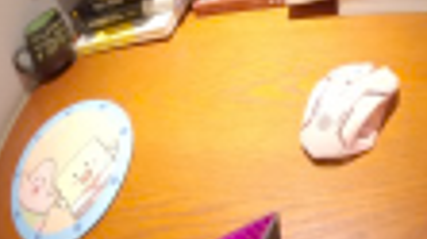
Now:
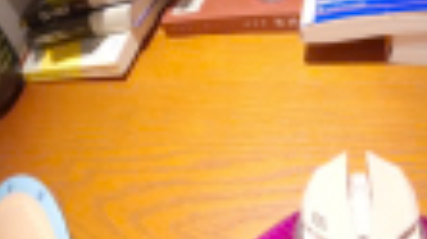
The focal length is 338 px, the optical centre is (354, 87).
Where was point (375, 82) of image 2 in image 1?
[331, 26]
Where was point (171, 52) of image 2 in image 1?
[200, 24]
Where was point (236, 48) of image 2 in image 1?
[244, 18]
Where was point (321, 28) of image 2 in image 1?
out of view
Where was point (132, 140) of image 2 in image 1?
[179, 66]
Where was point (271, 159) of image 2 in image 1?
[269, 61]
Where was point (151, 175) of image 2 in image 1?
[194, 78]
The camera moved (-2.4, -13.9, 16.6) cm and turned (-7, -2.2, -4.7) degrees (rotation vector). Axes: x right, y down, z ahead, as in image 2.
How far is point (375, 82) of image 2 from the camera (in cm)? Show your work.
Match in image 1: (331, 26)
Lens distortion: small
Without the rotation = (331, 26) rotated by (7, 2.2, 4.7) degrees = (350, -19)
Disparity in y = -19 - 82 = -101 px
Pixels from centre = -19 - 87 = -106 px
Depth = (focal length * move down - pixels from centre * move ahead) / disparity = (338 * (-13.9) - (-106) * 16.6) / (-101) = (-4698.2 - (-1759.6)) / (-101) = -2938.6 / (-101) = 29.1 cm
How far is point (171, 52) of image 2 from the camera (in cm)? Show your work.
Match in image 1: (200, 24)
Lens distortion: too large to triangulate
Depth by eye: about 30.8 cm
